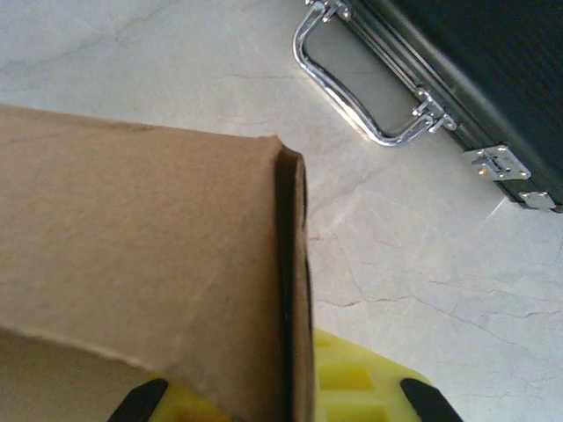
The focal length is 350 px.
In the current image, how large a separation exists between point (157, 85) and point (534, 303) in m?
0.315

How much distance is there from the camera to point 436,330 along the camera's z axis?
25.3 cm

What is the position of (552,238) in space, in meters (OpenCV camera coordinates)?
(0.204, 0.020, 0.255)

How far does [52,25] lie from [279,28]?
0.149m

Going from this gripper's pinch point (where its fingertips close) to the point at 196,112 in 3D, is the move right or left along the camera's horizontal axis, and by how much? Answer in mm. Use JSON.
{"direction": "left", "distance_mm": 56}

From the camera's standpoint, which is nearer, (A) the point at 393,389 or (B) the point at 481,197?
(A) the point at 393,389

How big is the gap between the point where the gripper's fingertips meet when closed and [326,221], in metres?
0.157

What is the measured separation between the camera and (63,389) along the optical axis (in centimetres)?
18.7

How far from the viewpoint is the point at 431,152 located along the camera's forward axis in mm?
245

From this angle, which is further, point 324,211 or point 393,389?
point 324,211

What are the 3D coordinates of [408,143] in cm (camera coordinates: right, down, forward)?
(9.3, -4.9, 24.4)

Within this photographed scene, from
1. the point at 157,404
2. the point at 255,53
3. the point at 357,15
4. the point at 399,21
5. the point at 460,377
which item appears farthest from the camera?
the point at 460,377

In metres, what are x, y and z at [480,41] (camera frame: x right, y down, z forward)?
(0.107, -0.090, 0.180)

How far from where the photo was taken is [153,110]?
23.1 cm

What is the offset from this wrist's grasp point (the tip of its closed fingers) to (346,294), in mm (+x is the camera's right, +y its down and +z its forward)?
(48, 24, 155)

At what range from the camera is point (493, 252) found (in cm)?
25.3

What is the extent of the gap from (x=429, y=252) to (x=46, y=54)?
29.5 cm

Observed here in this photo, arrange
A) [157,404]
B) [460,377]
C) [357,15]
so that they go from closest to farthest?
[157,404], [357,15], [460,377]

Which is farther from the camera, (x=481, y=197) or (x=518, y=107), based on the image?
(x=481, y=197)

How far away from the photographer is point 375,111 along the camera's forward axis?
9.43 inches

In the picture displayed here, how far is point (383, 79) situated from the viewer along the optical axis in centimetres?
23.9

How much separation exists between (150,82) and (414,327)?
25.4 cm

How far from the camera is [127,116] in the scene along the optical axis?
231mm

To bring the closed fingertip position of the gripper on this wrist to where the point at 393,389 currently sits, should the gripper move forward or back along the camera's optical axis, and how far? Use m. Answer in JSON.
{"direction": "back", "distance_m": 0.033}

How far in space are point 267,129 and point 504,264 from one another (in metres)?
0.200

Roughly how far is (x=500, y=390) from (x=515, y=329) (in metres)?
0.048

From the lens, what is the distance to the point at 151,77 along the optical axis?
23.0 cm
